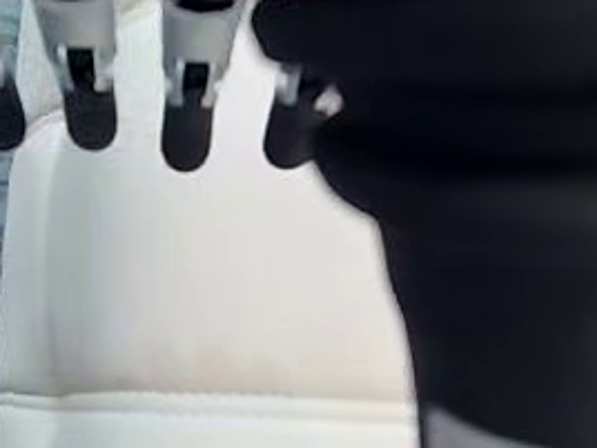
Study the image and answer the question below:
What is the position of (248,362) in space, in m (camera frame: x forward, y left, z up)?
(0.276, 0.021, -0.057)

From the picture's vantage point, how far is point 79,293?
305 mm

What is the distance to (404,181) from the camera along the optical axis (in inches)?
2.30

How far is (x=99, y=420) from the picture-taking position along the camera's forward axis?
276 millimetres

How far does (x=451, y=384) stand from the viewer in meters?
0.064

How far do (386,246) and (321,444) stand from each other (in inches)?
8.95

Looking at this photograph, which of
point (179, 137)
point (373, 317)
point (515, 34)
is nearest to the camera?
point (515, 34)

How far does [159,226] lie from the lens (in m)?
0.292

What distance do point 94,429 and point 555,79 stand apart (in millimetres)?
268

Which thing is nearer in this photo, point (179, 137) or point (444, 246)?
point (444, 246)

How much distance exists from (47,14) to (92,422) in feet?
0.680

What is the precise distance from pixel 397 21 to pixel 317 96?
0.200 ft

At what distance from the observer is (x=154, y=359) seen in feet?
0.903

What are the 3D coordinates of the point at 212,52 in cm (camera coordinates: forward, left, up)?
(14.2, 1.8, 3.6)

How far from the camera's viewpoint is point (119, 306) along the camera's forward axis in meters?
0.287

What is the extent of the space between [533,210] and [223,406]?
23.3 centimetres

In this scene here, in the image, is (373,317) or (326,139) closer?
(326,139)

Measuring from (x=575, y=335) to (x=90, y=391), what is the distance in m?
0.262

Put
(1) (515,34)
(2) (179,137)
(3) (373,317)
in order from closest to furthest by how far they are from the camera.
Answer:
(1) (515,34), (2) (179,137), (3) (373,317)

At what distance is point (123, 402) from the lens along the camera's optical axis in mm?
273

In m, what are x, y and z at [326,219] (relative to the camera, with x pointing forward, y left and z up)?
(0.304, -0.011, 0.002)

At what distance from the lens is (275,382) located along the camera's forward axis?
0.904ft
